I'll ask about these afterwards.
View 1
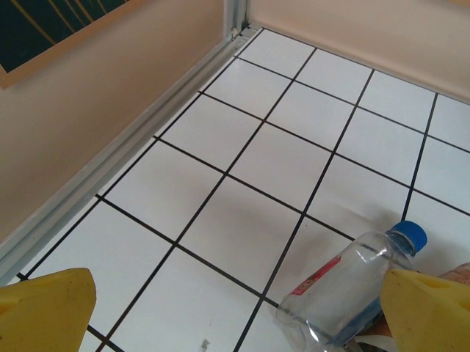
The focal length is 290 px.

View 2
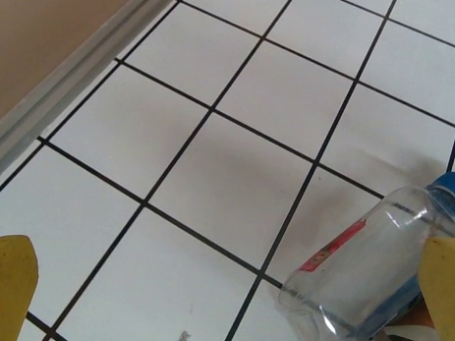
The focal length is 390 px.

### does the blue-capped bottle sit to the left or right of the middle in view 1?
Right.

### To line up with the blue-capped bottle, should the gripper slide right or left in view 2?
Right.

